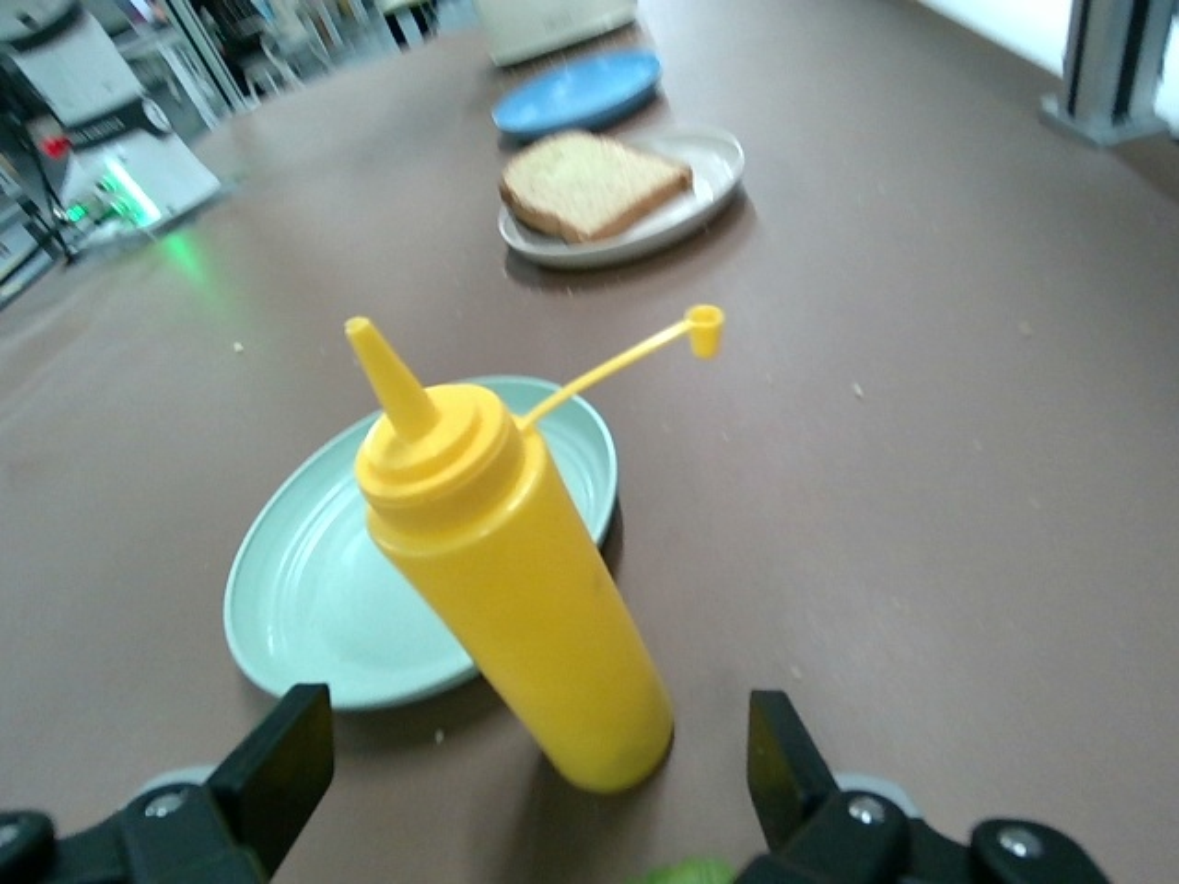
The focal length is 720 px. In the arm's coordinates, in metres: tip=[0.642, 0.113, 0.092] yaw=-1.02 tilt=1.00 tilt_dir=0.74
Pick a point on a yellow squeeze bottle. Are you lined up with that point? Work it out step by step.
Yellow squeeze bottle: at (516, 590)
Spot straight below the gripper: (649, 851)
Offset right in the picture: about -0.002 m
Offset up in the picture: about 0.021 m
Picture right, in the arm's axes = (cos(yaw), sin(yaw)) = (cos(-1.02), sin(-1.02)) = (0.523, -0.852)
Picture up, in the arm's axes = (-sin(yaw), cos(yaw)) = (0.852, 0.523)
Move = offset right * picture right + offset up * picture up = -0.002 * (0.523, -0.852) + 0.021 * (0.852, 0.523) = (0.017, 0.013) m
Goal = tip + move = (0.642, 0.113) + (0.017, 0.013) = (0.659, 0.126) m
Distance to move = sqrt(0.017^2 + 0.013^2) = 0.021 m
Lined up (within 0.02 m)? 0.021 >= 0.02, so no
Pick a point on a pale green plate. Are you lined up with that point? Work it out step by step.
Pale green plate: at (315, 590)
Spot straight below the gripper: (649, 851)
Offset right in the picture: about -0.155 m
Offset up in the picture: about 0.132 m
Picture right, in the arm's axes = (cos(yaw), sin(yaw)) = (cos(-1.02), sin(-1.02)) = (0.523, -0.852)
Picture up, in the arm's axes = (-sin(yaw), cos(yaw)) = (0.852, 0.523)
Move = offset right * picture right + offset up * picture up = -0.155 * (0.523, -0.852) + 0.132 * (0.852, 0.523) = (0.031, 0.201) m
Goal = tip + move = (0.642, 0.113) + (0.031, 0.201) = (0.673, 0.314) m
Distance to move = sqrt(0.031^2 + 0.201^2) = 0.203 m
Lined up (within 0.02 m)? 0.203 >= 0.02, so no
